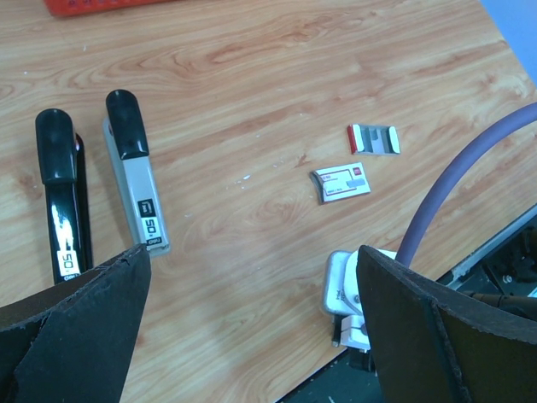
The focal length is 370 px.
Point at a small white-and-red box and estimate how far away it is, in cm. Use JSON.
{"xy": [341, 181], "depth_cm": 43.2}
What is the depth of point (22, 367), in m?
0.067
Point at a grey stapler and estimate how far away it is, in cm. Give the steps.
Location: (136, 175)
Opposite edges: (115, 91), (151, 256)
Span in pixels = sqrt((151 - 115)^2 + (256 - 91)^2) = 169 px
Physical span: about 14.7 cm
Distance from the camera = focal length * physical span / span in pixels = 370 * 14.7 / 169 = 32.2 cm
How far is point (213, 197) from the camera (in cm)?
38.7
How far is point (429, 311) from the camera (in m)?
0.087
